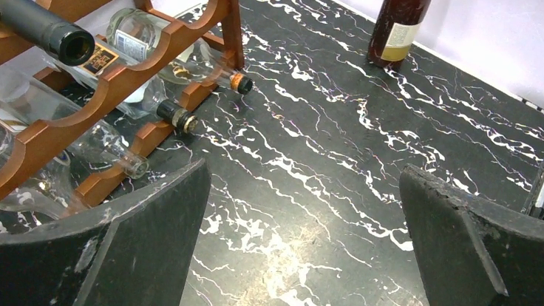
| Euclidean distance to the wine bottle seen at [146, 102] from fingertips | 0.399m |
